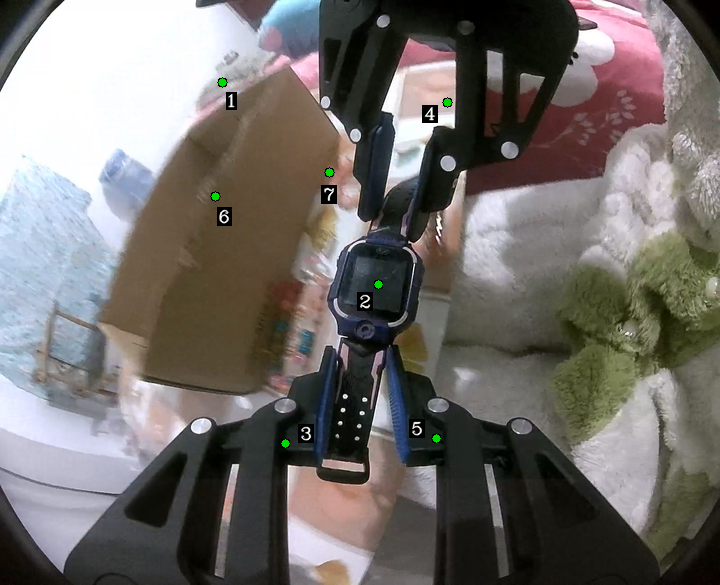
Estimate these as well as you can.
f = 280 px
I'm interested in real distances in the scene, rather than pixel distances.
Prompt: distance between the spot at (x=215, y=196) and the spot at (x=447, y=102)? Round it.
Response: 10 in

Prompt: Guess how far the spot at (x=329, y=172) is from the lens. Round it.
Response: 11 in

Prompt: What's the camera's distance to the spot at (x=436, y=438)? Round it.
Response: 3 in

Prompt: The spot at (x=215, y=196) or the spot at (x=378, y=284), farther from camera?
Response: the spot at (x=215, y=196)

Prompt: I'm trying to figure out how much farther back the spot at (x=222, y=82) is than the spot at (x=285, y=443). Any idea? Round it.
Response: 19 in

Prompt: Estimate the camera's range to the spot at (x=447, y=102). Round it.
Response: 9 in

